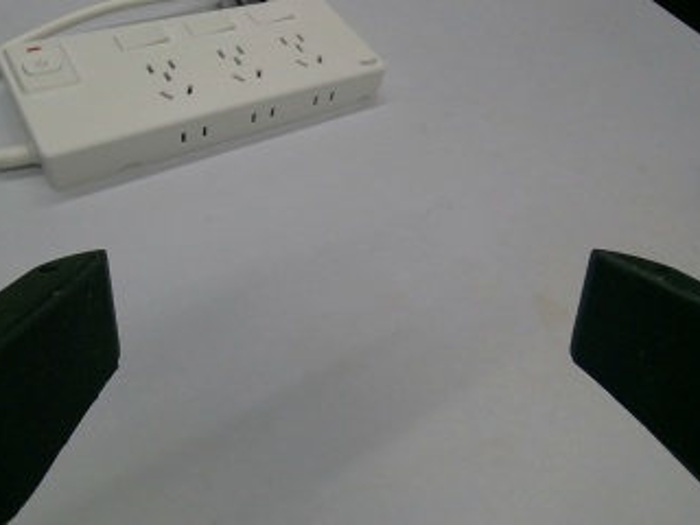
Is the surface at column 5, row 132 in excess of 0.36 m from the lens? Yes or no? No.
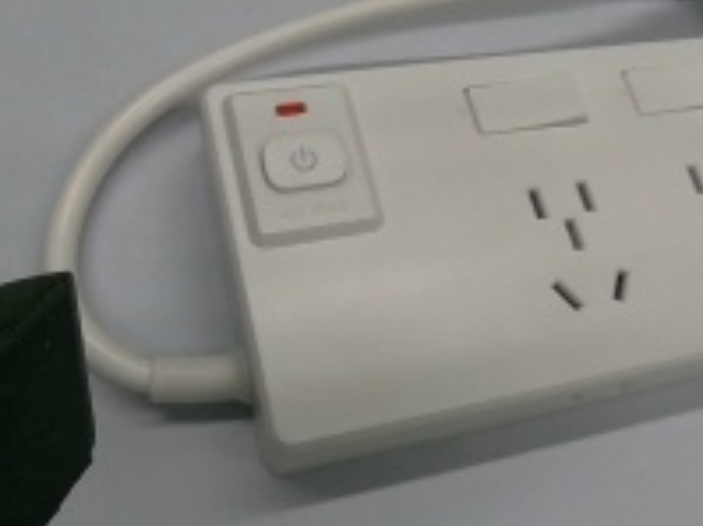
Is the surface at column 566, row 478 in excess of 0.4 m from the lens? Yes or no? No.
